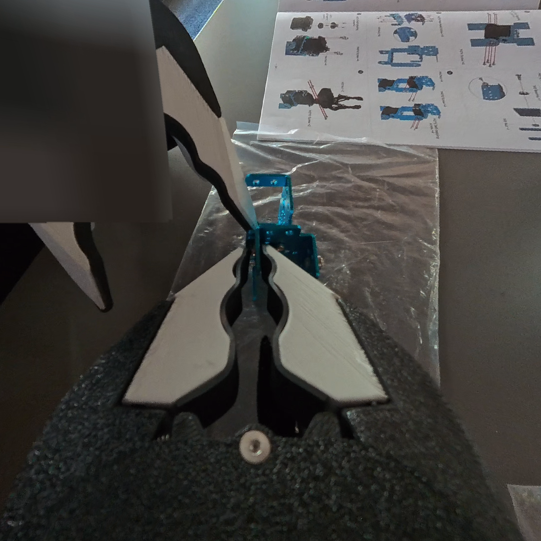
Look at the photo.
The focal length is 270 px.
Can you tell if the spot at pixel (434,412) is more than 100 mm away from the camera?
nope
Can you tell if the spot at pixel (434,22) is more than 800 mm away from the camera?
nope
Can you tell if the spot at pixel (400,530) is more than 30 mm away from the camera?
yep
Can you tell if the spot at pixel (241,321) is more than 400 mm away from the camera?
nope
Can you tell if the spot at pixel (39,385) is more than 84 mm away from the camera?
yep
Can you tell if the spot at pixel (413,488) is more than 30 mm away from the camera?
yep
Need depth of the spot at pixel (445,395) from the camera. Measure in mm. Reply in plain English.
The camera depth at the spot at pixel (445,395) is 157 mm.
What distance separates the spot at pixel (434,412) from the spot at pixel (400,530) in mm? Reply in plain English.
The spot at pixel (400,530) lies at a distance from the spot at pixel (434,412) of about 28 mm.
